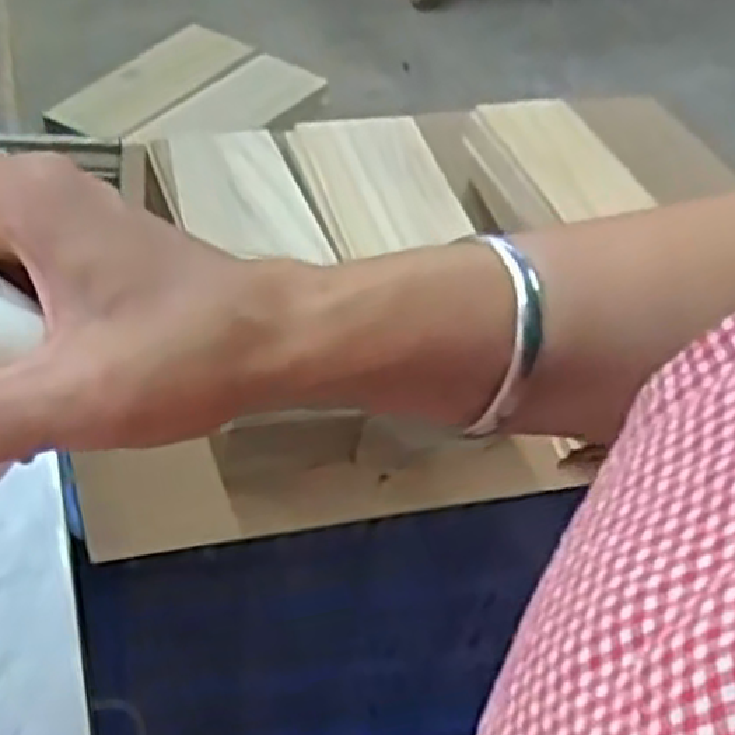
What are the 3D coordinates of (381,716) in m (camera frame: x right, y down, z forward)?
(0.010, 0.329, 1.063)

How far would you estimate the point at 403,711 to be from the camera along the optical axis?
3.526ft

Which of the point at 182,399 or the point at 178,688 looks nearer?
the point at 182,399

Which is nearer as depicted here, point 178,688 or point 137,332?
point 137,332

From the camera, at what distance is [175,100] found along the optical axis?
1.314 m

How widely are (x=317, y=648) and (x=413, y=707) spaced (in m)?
0.176

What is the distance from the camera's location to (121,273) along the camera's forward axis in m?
0.281

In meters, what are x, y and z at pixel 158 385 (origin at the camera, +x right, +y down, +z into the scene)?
(-0.052, 0.005, 0.273)

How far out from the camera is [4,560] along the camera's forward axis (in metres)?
0.410

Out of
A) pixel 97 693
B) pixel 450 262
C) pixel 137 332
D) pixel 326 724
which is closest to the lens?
pixel 137 332

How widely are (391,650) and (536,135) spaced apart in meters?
0.456

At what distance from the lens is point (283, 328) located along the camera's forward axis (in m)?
0.298

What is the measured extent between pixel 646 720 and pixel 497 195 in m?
0.865

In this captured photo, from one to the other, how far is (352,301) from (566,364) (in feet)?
0.244

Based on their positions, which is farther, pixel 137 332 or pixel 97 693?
pixel 97 693

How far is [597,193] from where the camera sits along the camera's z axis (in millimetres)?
1044

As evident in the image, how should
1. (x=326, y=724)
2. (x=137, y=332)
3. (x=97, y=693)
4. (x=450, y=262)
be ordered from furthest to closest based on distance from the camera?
(x=326, y=724), (x=97, y=693), (x=450, y=262), (x=137, y=332)

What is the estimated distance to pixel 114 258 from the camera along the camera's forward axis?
28.2 cm

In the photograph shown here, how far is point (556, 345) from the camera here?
346 mm

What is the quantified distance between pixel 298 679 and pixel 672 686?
83.8 cm

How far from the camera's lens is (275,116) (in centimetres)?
133.5

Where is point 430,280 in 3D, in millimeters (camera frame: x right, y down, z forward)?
(16, -24, 325)

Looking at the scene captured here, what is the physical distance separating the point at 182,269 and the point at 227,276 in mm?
13
